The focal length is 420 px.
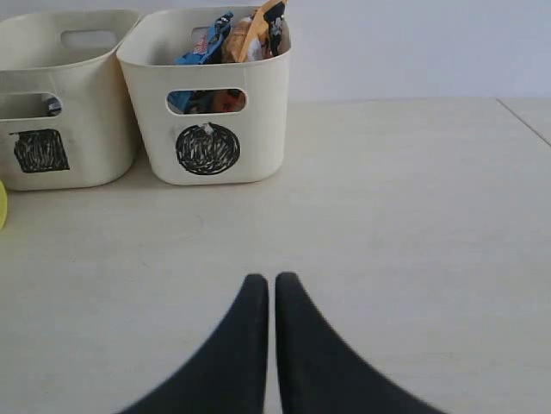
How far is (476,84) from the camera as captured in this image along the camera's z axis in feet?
2.127

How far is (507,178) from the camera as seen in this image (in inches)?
18.82

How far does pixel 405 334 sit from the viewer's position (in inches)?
12.33

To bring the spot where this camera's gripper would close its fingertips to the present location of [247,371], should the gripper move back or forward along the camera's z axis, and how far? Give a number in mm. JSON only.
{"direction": "back", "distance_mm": 49}

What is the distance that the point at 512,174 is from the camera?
1.589 ft

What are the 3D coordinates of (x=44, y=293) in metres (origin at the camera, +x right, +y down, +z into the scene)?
(-0.189, 0.086, 0.353)

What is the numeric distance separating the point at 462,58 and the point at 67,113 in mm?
532

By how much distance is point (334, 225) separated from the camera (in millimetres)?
417

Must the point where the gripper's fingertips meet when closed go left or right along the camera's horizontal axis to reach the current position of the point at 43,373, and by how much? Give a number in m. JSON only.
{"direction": "left", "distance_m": 0.158}

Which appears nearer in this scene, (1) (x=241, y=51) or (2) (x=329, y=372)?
(2) (x=329, y=372)

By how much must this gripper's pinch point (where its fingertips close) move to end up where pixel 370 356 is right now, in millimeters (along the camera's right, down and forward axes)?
(68, 85, 178)

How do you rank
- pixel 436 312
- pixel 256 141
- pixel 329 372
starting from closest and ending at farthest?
pixel 329 372, pixel 436 312, pixel 256 141

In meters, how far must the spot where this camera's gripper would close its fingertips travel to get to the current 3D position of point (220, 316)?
0.223

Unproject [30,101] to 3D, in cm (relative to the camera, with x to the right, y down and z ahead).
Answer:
(-27.6, -10.0, 48.5)

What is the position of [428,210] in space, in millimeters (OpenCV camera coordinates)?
(157, 21, 434)

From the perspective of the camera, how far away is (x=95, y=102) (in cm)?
42.6

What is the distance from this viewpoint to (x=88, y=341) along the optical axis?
0.313 meters

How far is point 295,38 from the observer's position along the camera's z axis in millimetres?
610

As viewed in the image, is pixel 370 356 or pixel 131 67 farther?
pixel 131 67

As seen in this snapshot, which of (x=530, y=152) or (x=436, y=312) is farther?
(x=530, y=152)

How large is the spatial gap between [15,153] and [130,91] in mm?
139

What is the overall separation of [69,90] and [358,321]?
0.331m

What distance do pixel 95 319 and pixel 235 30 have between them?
333mm

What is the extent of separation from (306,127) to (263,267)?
0.916 ft

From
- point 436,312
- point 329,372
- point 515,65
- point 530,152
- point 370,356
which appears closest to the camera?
point 329,372

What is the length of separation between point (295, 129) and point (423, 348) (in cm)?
35.6

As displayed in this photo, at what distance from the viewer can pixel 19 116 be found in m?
0.476
